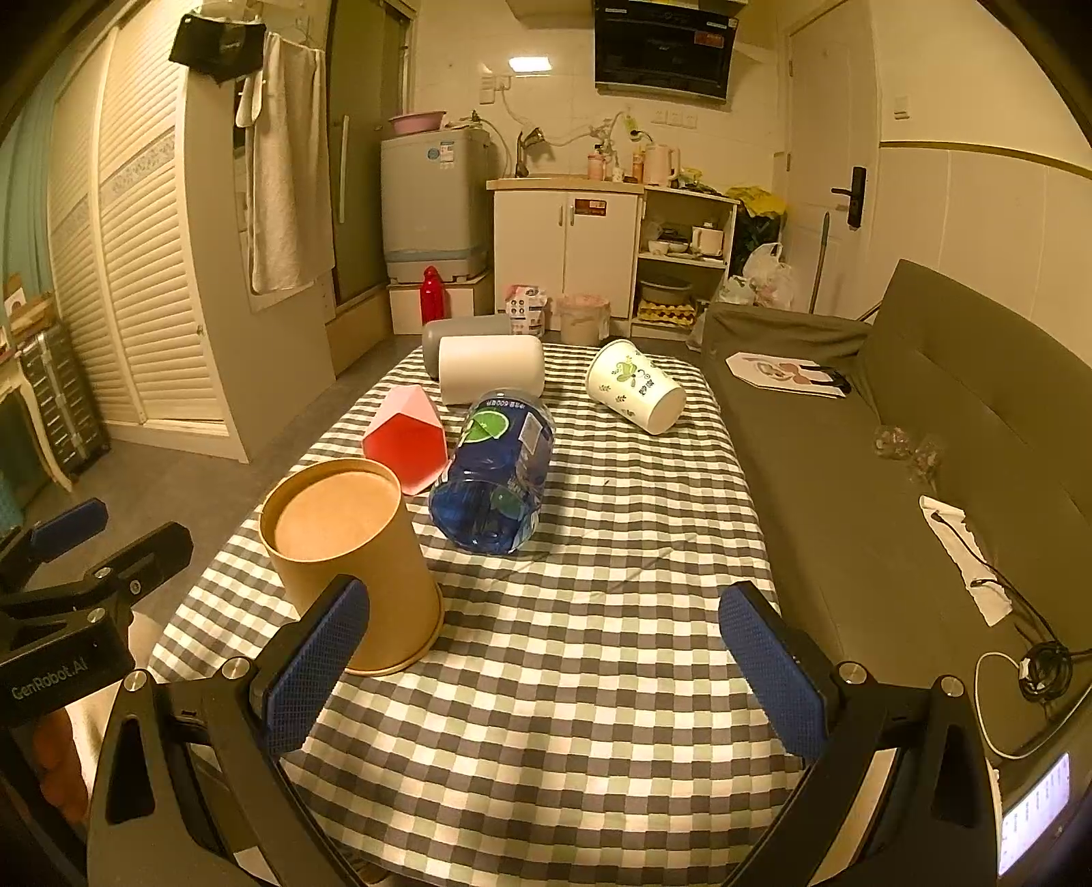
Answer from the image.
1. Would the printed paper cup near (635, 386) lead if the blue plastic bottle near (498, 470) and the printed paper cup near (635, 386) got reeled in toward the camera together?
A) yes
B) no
B
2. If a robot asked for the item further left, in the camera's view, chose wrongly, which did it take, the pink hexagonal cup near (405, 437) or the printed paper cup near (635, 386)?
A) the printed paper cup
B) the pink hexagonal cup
A
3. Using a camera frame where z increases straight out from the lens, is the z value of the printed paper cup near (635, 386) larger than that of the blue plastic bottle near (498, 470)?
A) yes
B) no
A
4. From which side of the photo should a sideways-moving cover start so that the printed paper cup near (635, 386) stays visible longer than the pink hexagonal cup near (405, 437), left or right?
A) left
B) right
A
